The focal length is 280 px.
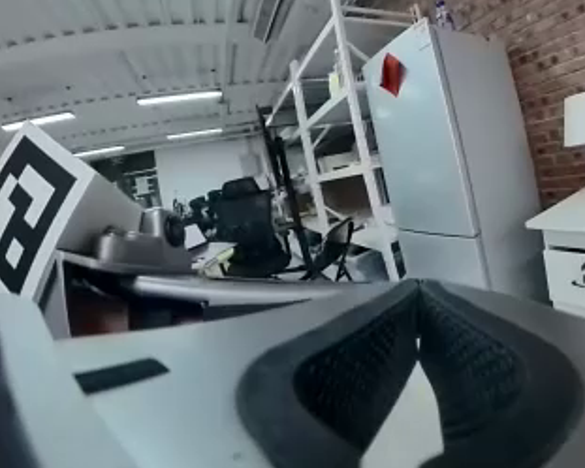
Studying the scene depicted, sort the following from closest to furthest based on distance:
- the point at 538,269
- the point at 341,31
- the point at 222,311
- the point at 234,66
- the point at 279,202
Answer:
the point at 222,311 < the point at 538,269 < the point at 341,31 < the point at 279,202 < the point at 234,66

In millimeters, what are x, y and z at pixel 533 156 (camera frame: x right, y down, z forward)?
(1175, -326, 1042)

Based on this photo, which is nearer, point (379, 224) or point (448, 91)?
point (448, 91)

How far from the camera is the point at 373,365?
85mm

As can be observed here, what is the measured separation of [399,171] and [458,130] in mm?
397

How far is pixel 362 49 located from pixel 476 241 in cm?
157.1

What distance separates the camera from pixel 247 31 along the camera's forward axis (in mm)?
3128

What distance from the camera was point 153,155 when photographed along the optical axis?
16.111ft

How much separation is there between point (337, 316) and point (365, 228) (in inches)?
73.98

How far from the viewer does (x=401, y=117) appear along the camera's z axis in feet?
3.563

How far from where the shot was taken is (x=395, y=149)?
120.3 cm

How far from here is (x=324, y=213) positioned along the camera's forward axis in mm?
2405

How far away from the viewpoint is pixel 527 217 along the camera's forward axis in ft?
3.333

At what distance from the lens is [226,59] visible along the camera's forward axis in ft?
12.373

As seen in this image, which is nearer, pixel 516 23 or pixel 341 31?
pixel 516 23

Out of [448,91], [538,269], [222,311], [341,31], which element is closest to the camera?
[222,311]

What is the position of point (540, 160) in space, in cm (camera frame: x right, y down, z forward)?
(119.2, -29.7, 100.8)

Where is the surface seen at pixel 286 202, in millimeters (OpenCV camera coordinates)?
(-68, -350, 3340)

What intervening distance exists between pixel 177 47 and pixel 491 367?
444.8cm

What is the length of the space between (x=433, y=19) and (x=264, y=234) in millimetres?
2337

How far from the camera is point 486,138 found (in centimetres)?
90.0

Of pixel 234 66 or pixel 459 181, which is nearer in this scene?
pixel 459 181

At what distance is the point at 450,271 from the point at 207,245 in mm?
1534
